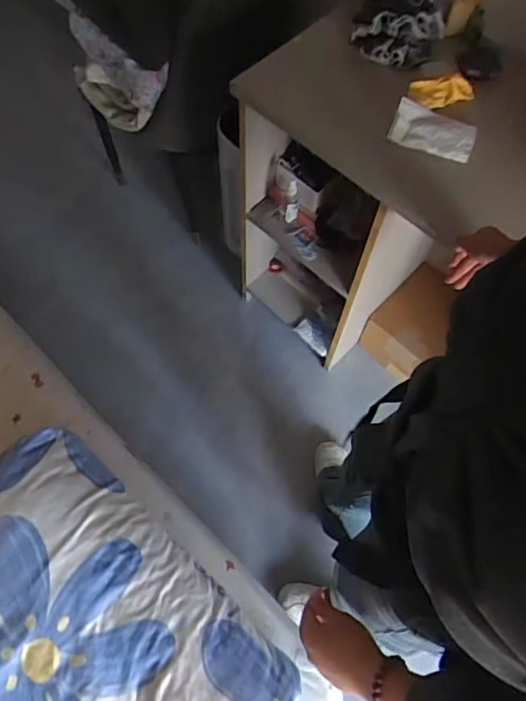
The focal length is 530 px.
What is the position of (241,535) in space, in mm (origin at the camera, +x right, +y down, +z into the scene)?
(-53, 464, 1314)

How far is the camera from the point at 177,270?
172.5cm

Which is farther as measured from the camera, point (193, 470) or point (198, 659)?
point (193, 470)

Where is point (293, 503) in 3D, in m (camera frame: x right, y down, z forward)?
(0.079, 0.398, 1.369)

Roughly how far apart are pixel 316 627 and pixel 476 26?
98.6 cm

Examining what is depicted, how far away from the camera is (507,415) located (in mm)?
276

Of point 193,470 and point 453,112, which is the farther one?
point 193,470

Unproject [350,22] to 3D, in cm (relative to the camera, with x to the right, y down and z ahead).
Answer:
(15.2, -57.2, 91.4)

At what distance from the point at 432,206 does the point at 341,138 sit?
7.34 inches

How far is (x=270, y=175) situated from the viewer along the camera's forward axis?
1.17 m

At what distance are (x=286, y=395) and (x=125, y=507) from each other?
722 millimetres

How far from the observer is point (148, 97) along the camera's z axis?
1.08 m

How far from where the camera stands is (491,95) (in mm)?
863

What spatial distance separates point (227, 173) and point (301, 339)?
0.47m

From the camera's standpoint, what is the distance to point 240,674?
0.69 meters

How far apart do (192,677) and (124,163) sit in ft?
4.94

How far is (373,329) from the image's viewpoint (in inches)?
54.88

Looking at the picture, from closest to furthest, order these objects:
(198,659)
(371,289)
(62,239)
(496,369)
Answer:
(496,369)
(198,659)
(371,289)
(62,239)

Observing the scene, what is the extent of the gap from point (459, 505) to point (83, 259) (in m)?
1.57

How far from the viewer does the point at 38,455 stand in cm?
77.5

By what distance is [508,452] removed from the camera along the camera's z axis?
0.865 feet

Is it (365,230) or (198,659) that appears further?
(365,230)

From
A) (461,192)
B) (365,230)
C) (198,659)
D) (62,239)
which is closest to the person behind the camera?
(198,659)
